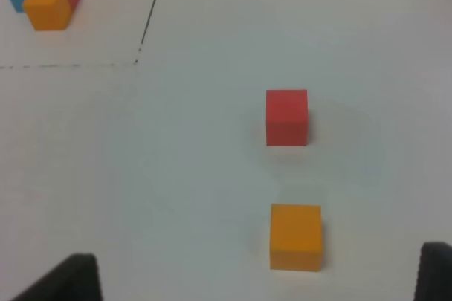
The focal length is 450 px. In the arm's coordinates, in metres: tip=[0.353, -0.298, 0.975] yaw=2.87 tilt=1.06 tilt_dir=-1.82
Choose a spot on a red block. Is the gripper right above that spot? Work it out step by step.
Red block: pixel (286, 105)
Where the gripper would land: below the image
Gap right in the image: about 0.036 m
Gap up in the image: about 0.254 m
Image right, in the arm's axes = (cos(yaw), sin(yaw)) = (cos(2.87), sin(2.87)) = (-0.963, 0.268)
Image up, in the arm's axes = (-sin(yaw), cos(yaw)) = (-0.268, -0.963)
Move = gap right * image right + gap up * image up = 0.036 * (-0.963, 0.268) + 0.254 * (-0.268, -0.963) = (-0.103, -0.235) m
New position = tip + move = (0.353, -0.298) + (-0.103, -0.235) = (0.250, -0.533) m
Length of the move = sqrt((-0.103)^2 + (-0.235)^2) = 0.257 m
Lined up (within 0.02 m)? 0.257 >= 0.02, so no
